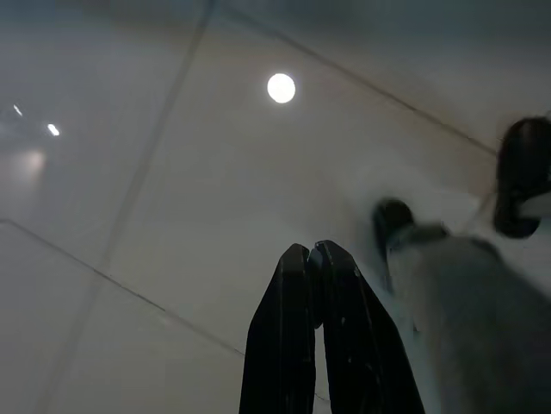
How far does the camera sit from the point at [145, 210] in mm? Depth: 672 mm.
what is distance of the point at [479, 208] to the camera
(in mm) Roughly 593 mm from the viewpoint.
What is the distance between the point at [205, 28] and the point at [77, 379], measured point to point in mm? Roughly 798 mm in a straight line.
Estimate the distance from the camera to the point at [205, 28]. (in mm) Maybe 598 mm.
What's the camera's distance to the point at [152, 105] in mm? Roughly 638 mm from the viewpoint.
